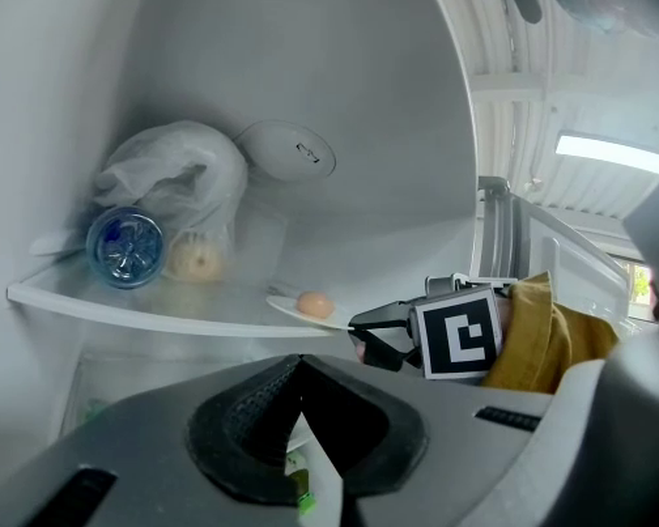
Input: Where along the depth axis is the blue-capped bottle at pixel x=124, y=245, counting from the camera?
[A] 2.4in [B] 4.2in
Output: B
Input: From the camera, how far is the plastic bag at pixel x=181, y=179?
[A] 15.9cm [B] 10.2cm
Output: A
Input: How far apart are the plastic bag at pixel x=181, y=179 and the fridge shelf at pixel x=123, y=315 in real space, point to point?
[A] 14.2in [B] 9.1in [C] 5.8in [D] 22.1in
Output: C
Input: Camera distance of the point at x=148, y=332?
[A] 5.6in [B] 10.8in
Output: B
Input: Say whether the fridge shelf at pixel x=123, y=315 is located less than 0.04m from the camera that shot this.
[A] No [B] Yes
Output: A
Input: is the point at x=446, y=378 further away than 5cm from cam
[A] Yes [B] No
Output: A
